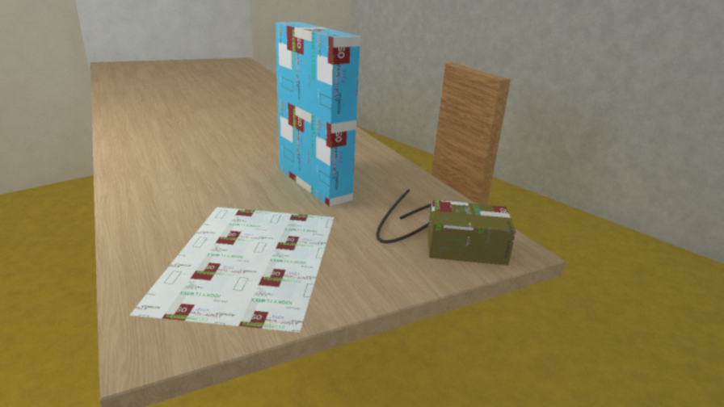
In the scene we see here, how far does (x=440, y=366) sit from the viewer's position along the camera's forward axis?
180.0cm

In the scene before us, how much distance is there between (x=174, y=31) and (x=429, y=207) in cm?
161.4

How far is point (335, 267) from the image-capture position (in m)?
0.698

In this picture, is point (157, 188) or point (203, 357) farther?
point (157, 188)

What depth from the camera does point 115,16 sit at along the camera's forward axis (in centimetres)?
188.9

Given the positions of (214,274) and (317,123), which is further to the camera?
(317,123)

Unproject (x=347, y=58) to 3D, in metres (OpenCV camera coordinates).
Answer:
(-0.024, -0.234, 0.772)

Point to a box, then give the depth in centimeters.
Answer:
(470, 232), 70.8 centimeters

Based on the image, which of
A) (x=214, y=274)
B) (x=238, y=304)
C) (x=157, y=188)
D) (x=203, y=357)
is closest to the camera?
(x=203, y=357)

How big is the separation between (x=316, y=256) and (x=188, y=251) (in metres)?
0.191

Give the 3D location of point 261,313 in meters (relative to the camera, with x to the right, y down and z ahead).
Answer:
(-0.126, 0.138, 0.597)

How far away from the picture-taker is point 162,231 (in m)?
0.765

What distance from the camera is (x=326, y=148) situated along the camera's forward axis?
32.88 inches

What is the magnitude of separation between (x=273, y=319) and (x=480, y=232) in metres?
0.323

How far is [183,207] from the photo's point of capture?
843mm

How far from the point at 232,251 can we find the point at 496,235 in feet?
1.297

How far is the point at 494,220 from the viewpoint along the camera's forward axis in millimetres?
725

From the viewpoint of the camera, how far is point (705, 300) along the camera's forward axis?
89.33 inches
